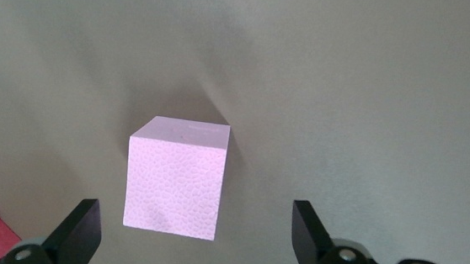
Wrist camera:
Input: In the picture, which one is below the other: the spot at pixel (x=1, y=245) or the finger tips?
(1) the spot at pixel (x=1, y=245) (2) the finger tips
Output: (1)
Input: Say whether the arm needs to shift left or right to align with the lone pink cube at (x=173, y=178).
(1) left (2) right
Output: (1)
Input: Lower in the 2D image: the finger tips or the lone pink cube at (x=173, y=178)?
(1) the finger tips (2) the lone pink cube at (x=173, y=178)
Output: (1)
